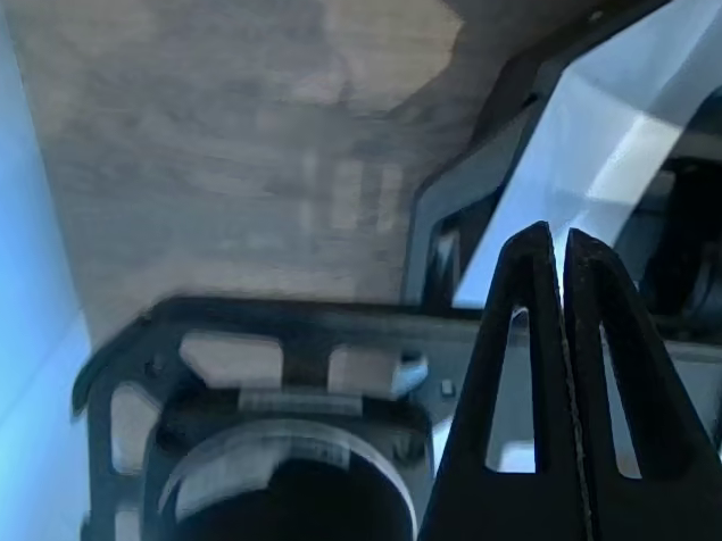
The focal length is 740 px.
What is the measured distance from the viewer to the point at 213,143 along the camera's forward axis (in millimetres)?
778

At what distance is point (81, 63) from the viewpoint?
0.746 m

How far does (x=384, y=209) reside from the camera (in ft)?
2.640

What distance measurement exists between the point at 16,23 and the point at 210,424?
61.0 cm

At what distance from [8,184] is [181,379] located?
1.864ft

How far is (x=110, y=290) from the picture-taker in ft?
2.852

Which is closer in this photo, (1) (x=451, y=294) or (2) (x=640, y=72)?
(2) (x=640, y=72)

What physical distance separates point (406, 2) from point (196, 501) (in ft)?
1.866

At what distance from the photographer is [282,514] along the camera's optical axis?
22.2 cm

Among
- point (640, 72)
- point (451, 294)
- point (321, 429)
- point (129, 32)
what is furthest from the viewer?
point (129, 32)

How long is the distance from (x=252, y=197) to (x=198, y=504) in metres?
0.595

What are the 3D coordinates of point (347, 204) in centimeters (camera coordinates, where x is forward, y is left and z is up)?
(80.2, 1.2, 7.1)

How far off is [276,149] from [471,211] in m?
0.289

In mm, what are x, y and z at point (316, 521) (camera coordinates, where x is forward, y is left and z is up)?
(222, 12, -74)

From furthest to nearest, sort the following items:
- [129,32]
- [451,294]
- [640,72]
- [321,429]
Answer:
[129,32] > [451,294] > [640,72] > [321,429]

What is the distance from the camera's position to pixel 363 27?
709 millimetres

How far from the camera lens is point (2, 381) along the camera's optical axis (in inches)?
30.02

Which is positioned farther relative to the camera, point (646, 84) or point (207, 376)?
point (646, 84)

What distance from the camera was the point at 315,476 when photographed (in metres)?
0.238

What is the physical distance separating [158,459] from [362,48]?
54.1cm

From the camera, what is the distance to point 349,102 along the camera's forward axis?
2.450 ft

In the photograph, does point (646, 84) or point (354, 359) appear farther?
point (646, 84)

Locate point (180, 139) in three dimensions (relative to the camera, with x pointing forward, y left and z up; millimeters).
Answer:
(779, 174, 130)
